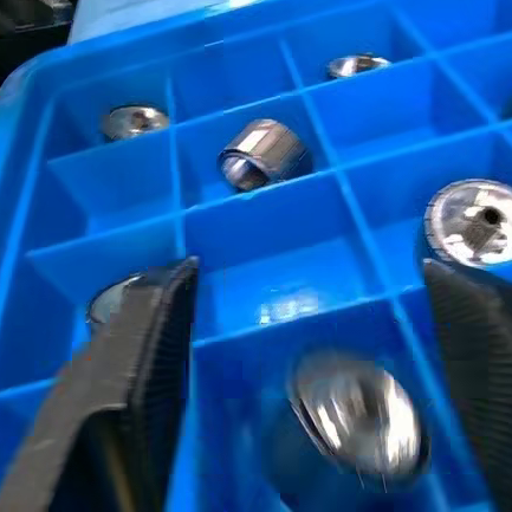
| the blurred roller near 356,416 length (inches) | 1.3 |
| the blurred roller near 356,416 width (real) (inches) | 0.9 |
